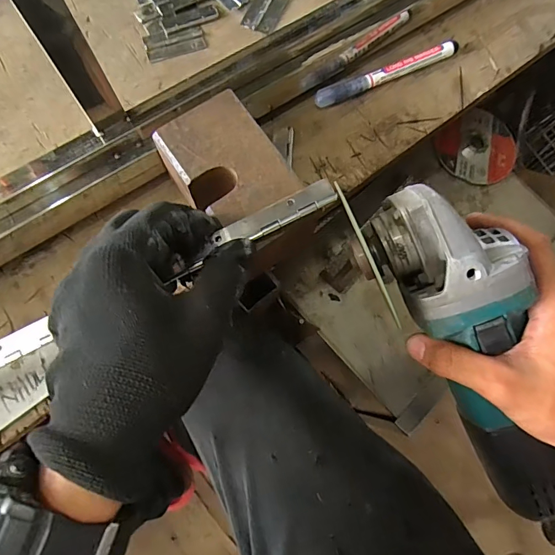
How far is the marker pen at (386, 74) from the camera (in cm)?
35.7
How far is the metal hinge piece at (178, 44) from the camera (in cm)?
36.4
